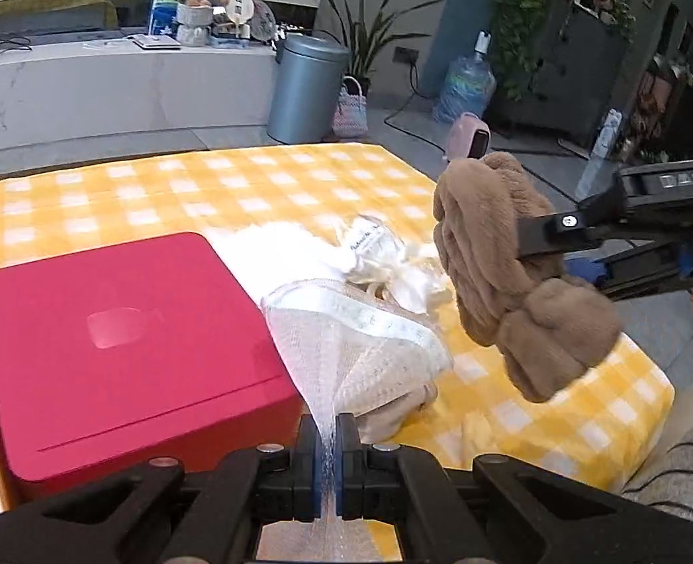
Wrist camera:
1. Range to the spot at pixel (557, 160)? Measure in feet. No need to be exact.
9
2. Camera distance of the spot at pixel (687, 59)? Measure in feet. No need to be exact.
12
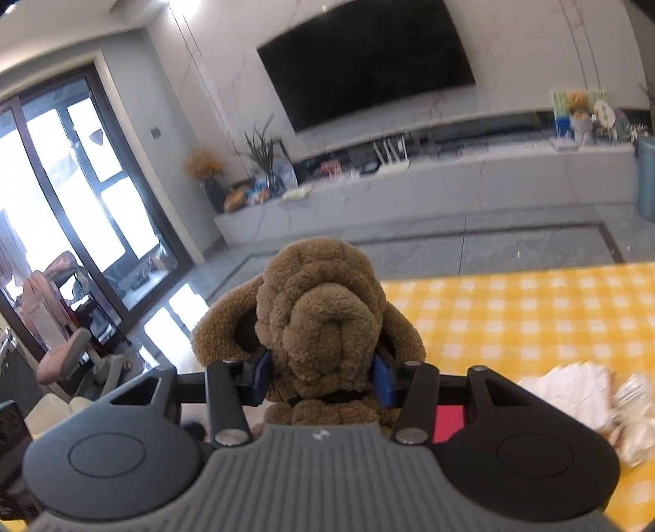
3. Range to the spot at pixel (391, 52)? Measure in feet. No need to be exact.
4
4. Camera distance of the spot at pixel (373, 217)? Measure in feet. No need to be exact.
6
